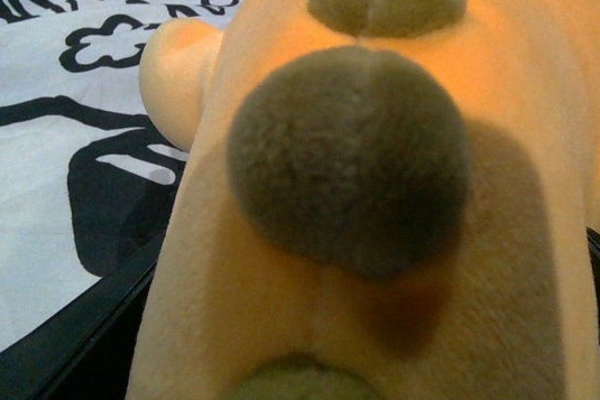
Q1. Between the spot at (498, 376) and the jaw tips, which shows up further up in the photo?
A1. the jaw tips

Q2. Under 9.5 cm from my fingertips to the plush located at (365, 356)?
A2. yes

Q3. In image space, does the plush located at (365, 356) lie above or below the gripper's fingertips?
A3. below

